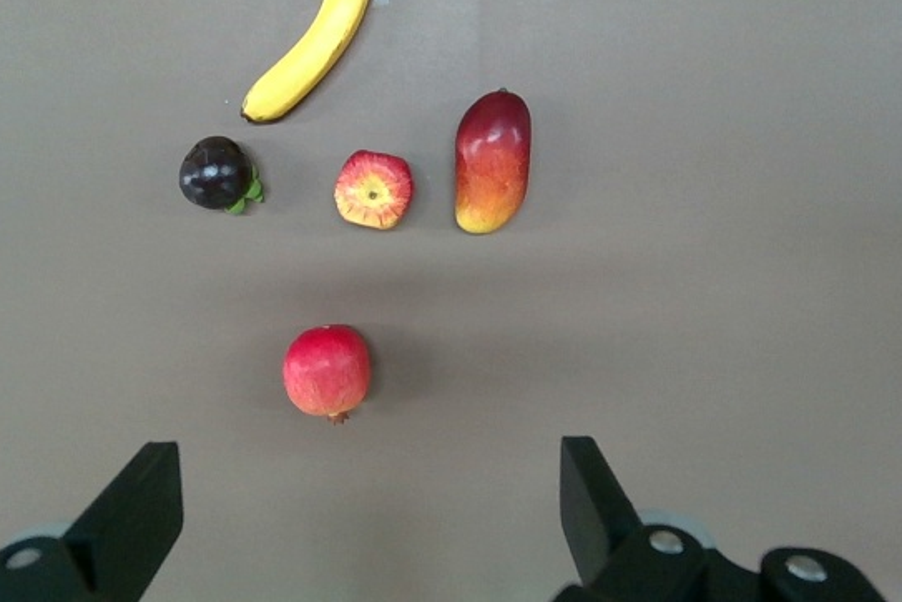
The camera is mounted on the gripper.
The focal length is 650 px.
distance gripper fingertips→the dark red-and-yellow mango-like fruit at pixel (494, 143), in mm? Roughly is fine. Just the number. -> 382
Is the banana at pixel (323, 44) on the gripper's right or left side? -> left
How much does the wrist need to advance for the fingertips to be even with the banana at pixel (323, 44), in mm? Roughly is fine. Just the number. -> 380
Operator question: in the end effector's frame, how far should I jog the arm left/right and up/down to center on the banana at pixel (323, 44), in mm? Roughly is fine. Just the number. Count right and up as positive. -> -66, 166
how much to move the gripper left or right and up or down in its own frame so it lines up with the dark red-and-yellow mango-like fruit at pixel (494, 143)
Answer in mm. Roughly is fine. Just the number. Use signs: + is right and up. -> 73, 84
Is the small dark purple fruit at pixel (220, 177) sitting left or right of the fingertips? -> left
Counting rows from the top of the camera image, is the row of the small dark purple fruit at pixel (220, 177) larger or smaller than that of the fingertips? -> smaller
